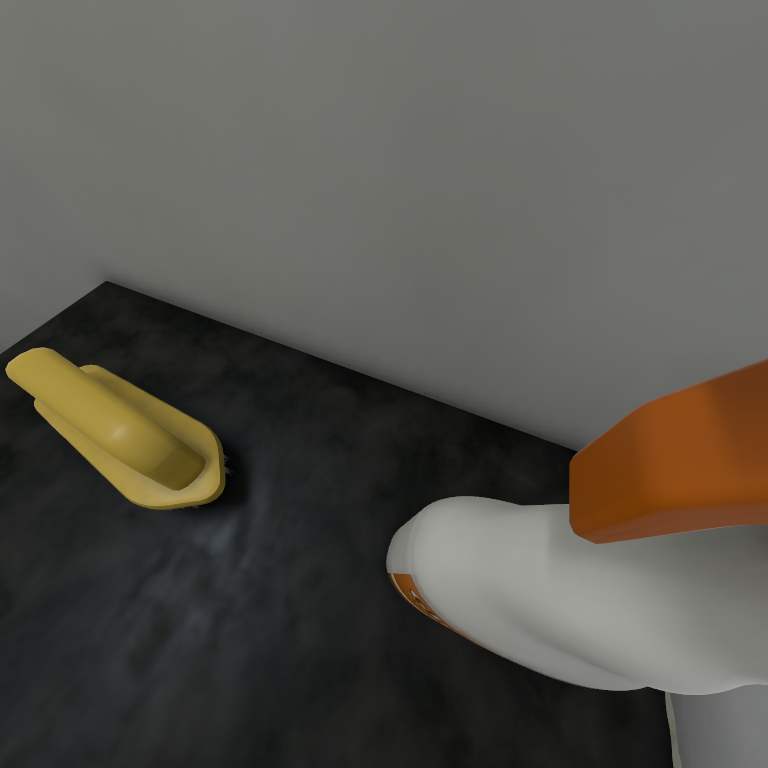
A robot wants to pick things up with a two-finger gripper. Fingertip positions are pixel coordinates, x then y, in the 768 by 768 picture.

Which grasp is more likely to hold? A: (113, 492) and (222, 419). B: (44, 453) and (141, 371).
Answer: B

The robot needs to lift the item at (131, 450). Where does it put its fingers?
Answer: [[67, 472], [146, 373]]

